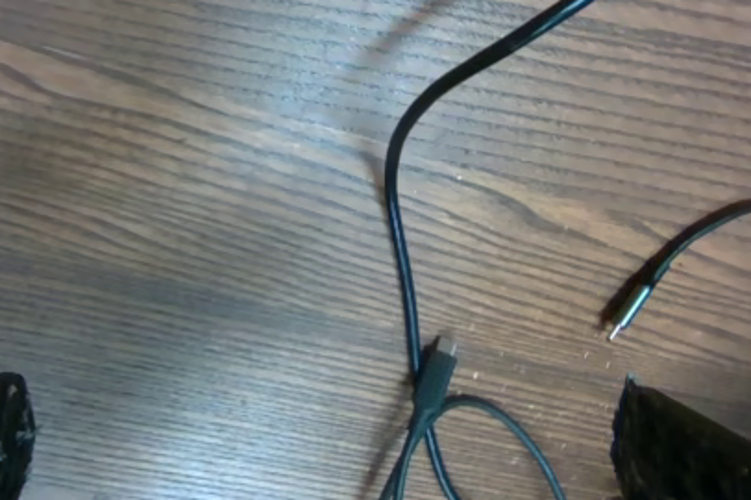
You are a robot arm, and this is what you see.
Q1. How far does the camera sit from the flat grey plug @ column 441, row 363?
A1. approx. 25.4 cm

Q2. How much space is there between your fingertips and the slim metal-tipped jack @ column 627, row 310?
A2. approx. 21.8 cm

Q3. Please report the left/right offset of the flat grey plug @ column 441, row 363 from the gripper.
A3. right by 4.6 cm

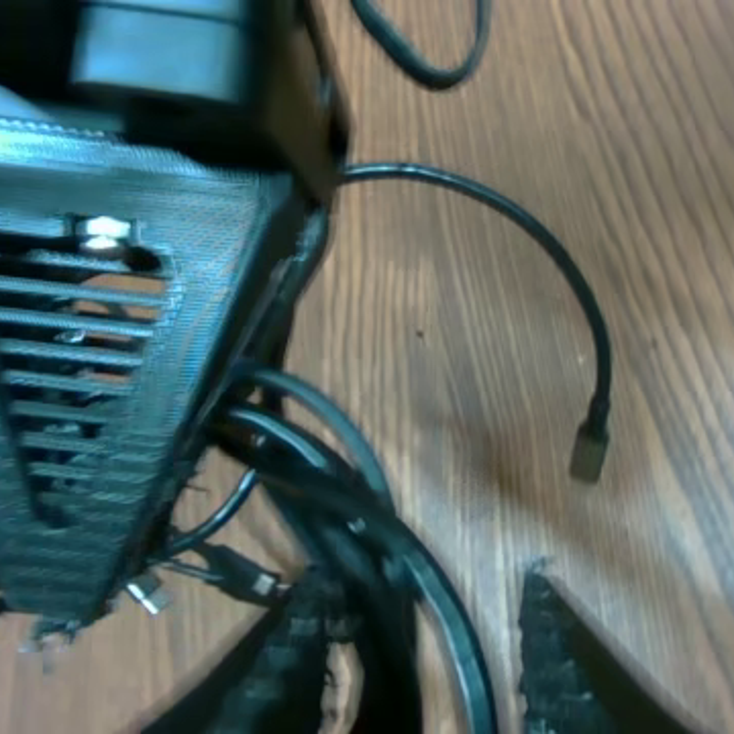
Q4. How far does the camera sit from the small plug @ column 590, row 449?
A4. approx. 30.3 cm

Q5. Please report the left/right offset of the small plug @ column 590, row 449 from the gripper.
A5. right by 7.0 cm

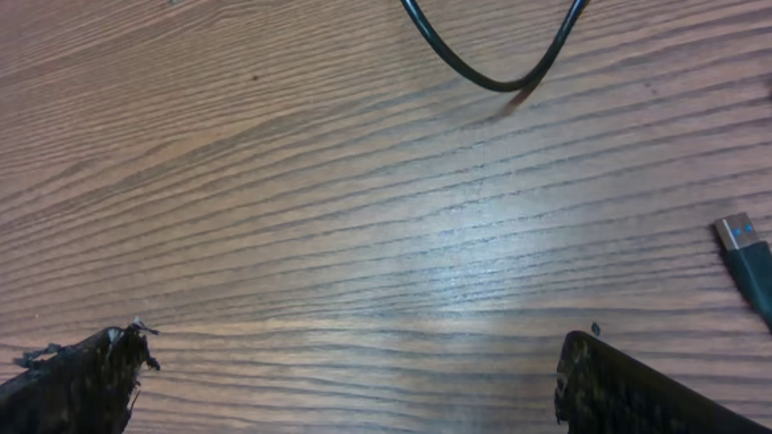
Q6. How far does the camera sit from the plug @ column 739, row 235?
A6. approx. 16.9 cm

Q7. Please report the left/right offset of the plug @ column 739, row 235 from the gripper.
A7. right by 15.4 cm

